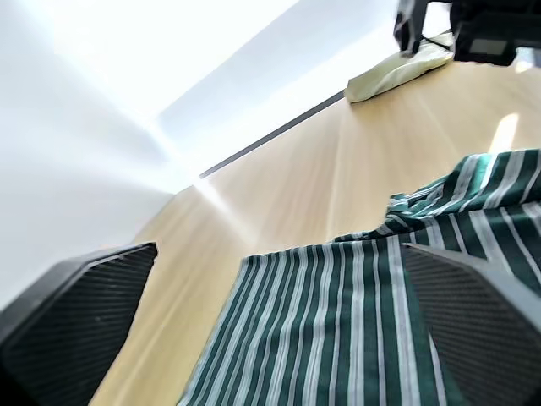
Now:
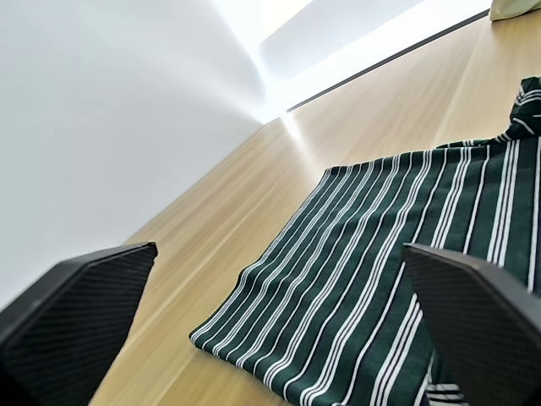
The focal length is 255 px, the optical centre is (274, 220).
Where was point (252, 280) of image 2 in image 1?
out of view
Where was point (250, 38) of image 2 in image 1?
[147, 112]
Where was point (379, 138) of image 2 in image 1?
[286, 220]
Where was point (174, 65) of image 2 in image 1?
[58, 149]
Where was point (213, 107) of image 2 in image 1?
[113, 185]
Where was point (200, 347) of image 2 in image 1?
out of view
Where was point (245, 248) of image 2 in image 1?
[164, 379]
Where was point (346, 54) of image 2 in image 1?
[244, 125]
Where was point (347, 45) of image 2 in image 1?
[243, 118]
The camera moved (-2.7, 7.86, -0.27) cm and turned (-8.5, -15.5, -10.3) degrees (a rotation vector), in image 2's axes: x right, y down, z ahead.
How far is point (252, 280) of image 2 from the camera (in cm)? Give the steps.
In image 1: out of view, so can't triangulate
Depth ≈ 27.5 cm
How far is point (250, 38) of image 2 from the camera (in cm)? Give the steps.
In image 1: (147, 112)
Lens distortion: small
Without the rotation = (147, 112) rotated by (8.5, 15.5, 10.3) degrees = (242, 60)
Shift in y = 60 - 38 = 22 px
Pixels from centre = 60 - 220 = -160 px
Depth = (focal length * move down - pixels from centre * move ahead) / shift = (255 * 7.86 - (-160) * (-0.27)) / 22 = (2004.3 - 43.2) / 22 = 1961.1 / 22 = 89.1 cm
